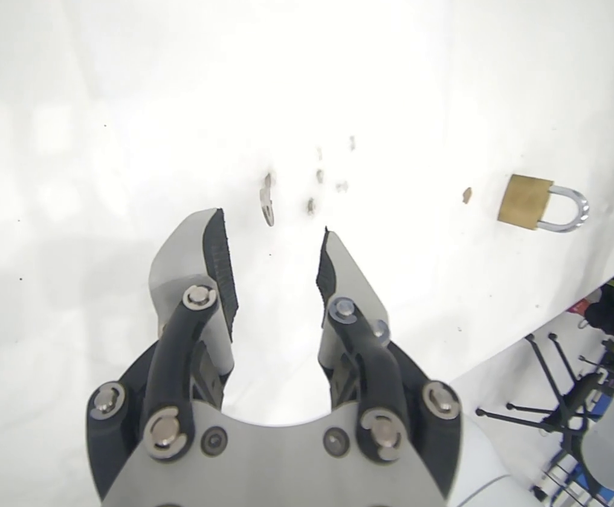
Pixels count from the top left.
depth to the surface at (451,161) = 22.7 centimetres
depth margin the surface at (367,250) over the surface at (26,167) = 11.5 centimetres
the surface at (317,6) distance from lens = 13.7 centimetres
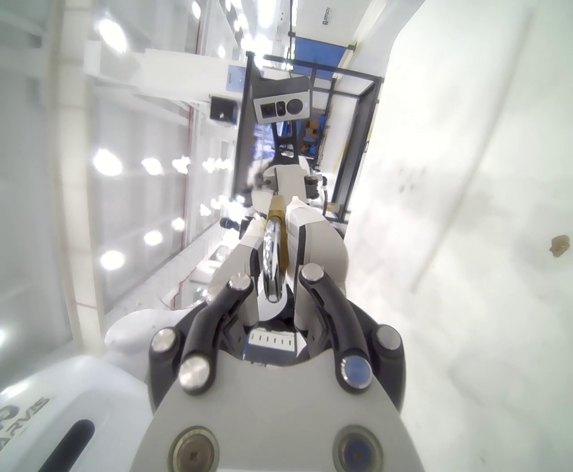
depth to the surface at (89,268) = 268.1 centimetres
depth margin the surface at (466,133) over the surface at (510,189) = 5.4 centimetres
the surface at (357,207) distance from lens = 49.5 centimetres
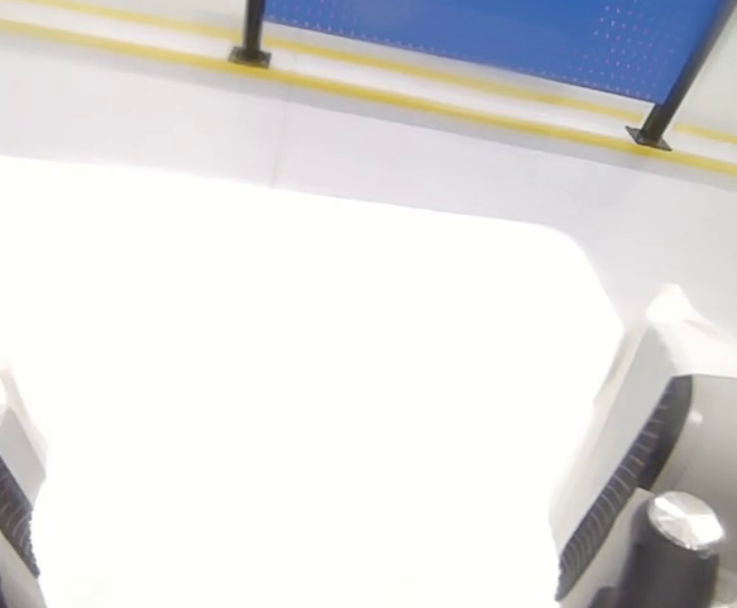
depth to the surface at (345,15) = 204.2 centimetres
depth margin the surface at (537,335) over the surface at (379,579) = 12.8 centimetres
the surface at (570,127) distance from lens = 227.6 centimetres
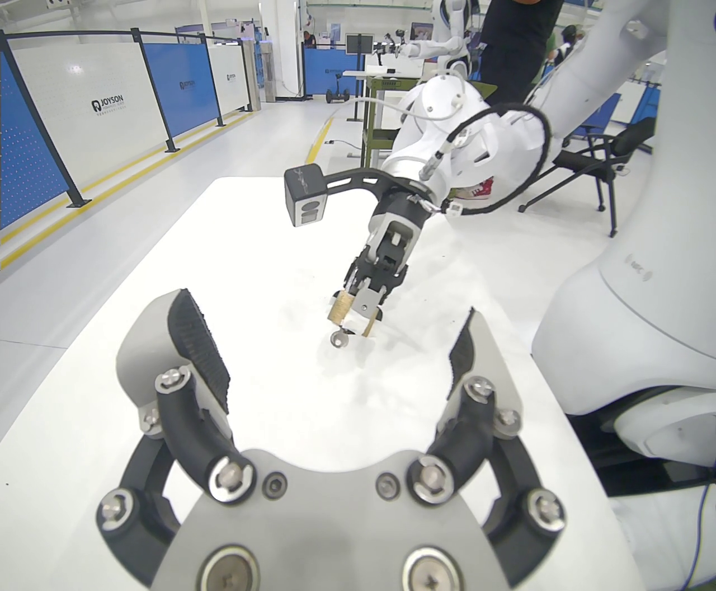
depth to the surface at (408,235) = 26.1 centimetres
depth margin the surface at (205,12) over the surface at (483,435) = 382.9 centimetres
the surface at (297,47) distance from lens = 461.0 centimetres
